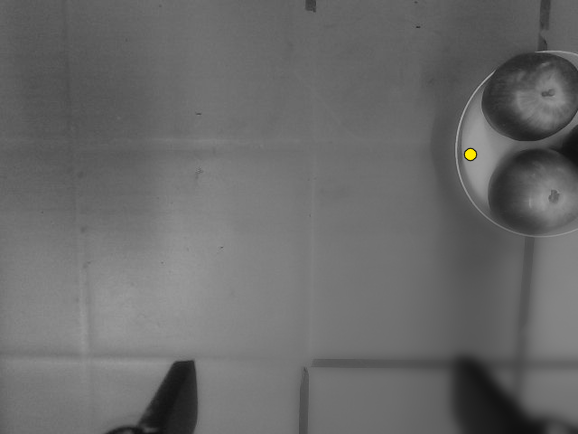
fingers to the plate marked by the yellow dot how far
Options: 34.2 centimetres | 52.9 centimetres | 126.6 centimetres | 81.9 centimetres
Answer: 34.2 centimetres
